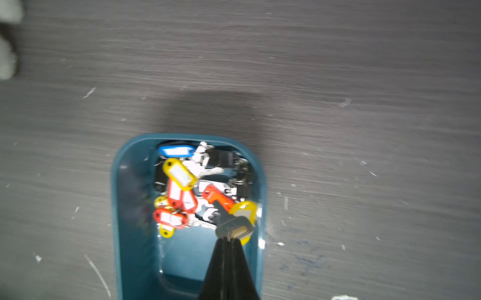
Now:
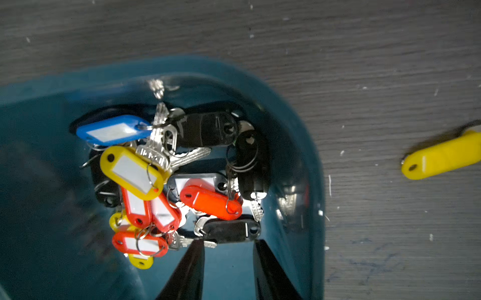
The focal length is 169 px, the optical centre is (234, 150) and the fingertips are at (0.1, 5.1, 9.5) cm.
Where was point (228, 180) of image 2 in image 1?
[230, 188]
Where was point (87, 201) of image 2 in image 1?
[146, 186]
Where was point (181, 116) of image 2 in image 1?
[212, 149]
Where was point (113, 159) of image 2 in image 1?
[170, 164]
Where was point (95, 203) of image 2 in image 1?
[150, 188]
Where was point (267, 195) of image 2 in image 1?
[249, 200]
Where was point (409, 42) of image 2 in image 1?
[326, 137]
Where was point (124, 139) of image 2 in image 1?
[180, 155]
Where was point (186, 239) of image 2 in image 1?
[197, 221]
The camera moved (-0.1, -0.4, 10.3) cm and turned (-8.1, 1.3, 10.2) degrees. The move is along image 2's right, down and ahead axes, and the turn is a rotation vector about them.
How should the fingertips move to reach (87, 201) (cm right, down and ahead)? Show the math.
Match in image 1: (146, 186)
Lens distortion: small
Corrected for the turn = (146, 186) rotated by (8.1, -1.3, -10.2) degrees = (149, 177)
Shift in x = 149 − 87 = 62 px
Pixels from centre = 149 − 234 = -85 px
Depth = (focal length × move right − pixels from centre × move ahead) / shift = (169 × (-0.1) − (-85) × 10.3) / 62 = (-16.9 − (-875.5)) / 62 = 858.6 / 62 = 13.8 cm
Right of the camera ≈ -12.0 cm
Down from the camera ≈ 3.9 cm
Offset = (right, down, depth) − fingertips = (-12.0, 3.9, 13.8) − (0.1, 5.1, 9.5) = (-12.1, -1.2, 4.3) cm
Would closing now pinch that exact spot? no
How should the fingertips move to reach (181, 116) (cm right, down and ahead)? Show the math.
Match in image 1: (212, 149)
Lens distortion: small
Corrected for the turn = (212, 149) rotated by (8.1, -1.3, -10.2) degrees = (206, 129)
Shift in x = 206 − 181 = 25 px
Pixels from centre = 206 − 234 = -28 px
Depth = (focal length × move right − pixels from centre × move ahead) / shift = (169 × (-0.1) − (-28) × 10.3) / 25 = (-16.9 − (-288.4)) / 25 = 271.5 / 25 = 10.9 cm
Right of the camera ≈ -3.4 cm
Down from the camera ≈ -2.0 cm
Offset = (right, down, depth) − fingertips = (-3.4, -2.0, 10.9) − (0.1, 5.1, 9.5) = (-3.5, -7.1, 1.4) cm
Would closing now pinch that exact spot? no
